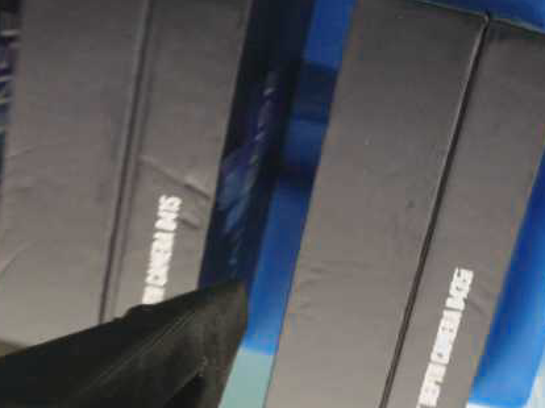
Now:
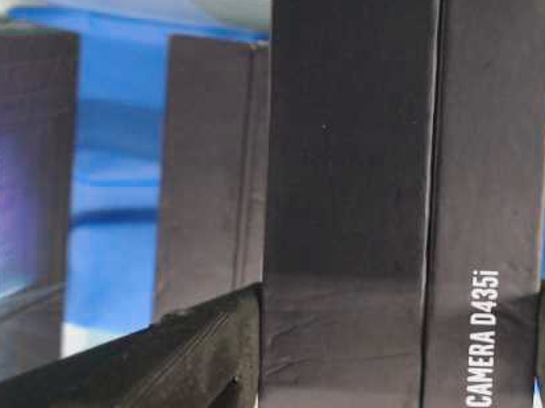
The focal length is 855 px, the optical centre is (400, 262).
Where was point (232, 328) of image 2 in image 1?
on the gripper
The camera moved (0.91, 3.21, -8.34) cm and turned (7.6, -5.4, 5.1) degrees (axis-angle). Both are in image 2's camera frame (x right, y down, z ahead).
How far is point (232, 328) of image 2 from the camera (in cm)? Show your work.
In image 1: it moves with the camera, so can't triangulate
Depth ≈ 13.0 cm
